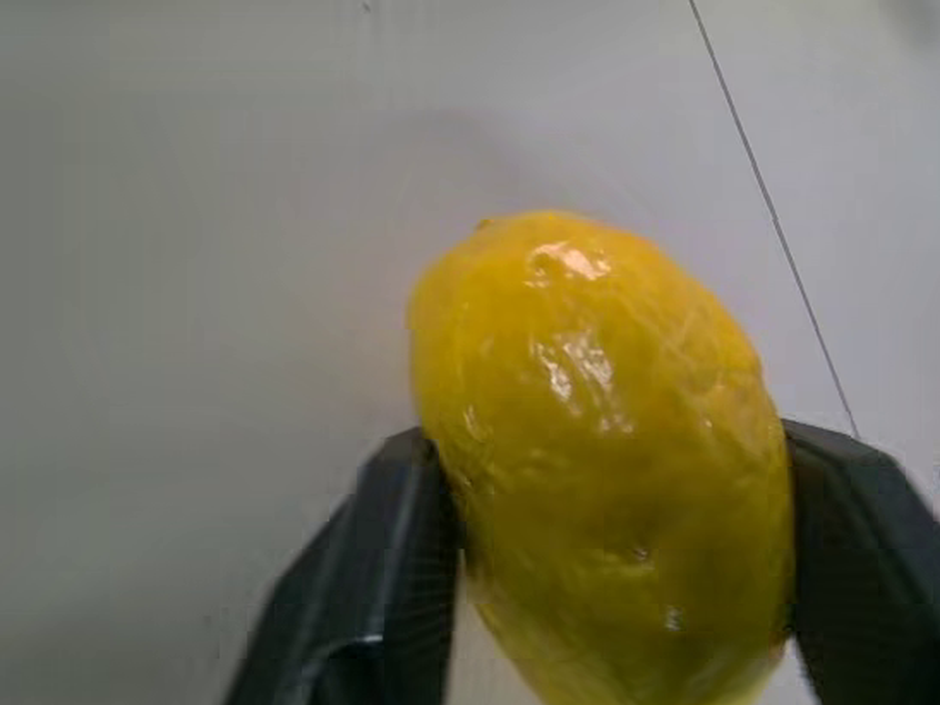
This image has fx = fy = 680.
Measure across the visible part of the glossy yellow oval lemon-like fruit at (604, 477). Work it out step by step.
True size: about 3.8 cm
Opposite edges: (465, 519), (779, 426)
Size in the image = sqrt((779 - 465)^2 + (519 - 426)^2) = 327 px
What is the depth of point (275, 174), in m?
0.100
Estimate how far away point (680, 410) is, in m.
0.071
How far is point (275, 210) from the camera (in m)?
0.099
